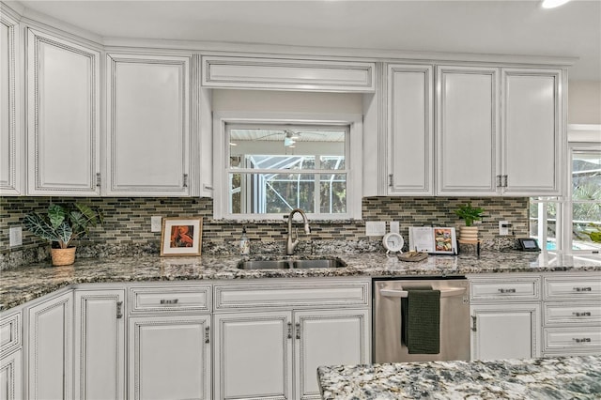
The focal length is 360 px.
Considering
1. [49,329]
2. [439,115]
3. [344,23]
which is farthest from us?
[439,115]

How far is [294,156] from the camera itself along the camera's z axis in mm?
2914

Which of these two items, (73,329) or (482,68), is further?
(482,68)

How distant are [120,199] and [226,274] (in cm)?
117

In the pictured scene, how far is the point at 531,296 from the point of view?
2.27 metres

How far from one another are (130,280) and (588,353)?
2871 millimetres

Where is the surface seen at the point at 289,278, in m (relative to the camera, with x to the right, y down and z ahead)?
(-0.06, 0.46, 2.11)

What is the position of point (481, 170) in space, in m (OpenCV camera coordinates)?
(1.30, -0.21, 2.60)

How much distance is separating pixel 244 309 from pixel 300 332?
14.1 inches

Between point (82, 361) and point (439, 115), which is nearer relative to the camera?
point (82, 361)

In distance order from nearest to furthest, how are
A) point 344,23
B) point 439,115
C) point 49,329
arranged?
point 49,329 < point 344,23 < point 439,115

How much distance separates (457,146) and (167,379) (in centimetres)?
240

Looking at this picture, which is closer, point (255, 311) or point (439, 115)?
point (255, 311)

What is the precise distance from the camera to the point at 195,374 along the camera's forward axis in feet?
6.72

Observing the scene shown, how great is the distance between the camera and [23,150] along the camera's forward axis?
1.97 m

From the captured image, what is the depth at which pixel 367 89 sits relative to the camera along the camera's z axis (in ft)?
8.35

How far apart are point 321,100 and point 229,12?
1031 millimetres

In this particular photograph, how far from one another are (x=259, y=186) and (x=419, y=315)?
1.50 m

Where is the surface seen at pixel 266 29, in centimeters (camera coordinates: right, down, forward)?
(-21, -105, 223)

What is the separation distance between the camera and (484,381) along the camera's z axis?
0.77 metres

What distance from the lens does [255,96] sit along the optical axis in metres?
2.80

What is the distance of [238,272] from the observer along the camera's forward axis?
6.82 feet

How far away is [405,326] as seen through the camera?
213 centimetres
